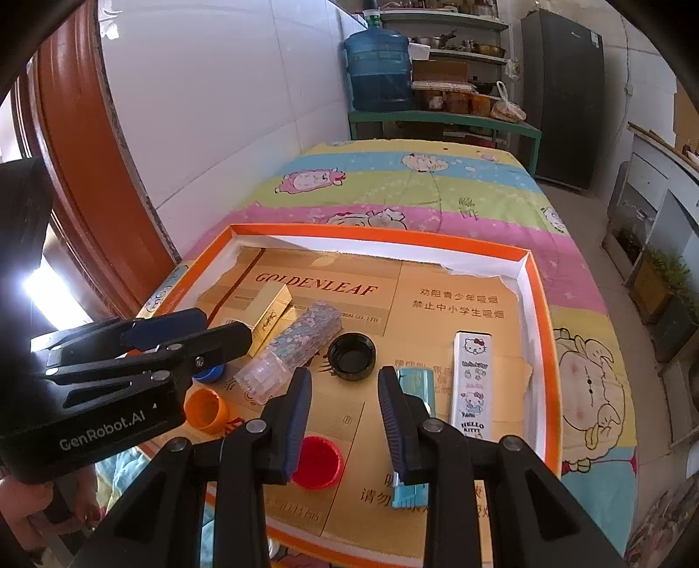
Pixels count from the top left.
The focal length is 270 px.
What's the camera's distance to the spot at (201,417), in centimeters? 15.5 centimeters
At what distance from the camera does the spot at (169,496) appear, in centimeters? 4.4 centimeters
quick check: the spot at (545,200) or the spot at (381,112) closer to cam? The spot at (545,200)
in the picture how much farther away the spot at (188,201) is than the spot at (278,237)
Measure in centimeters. 4.4 centimeters
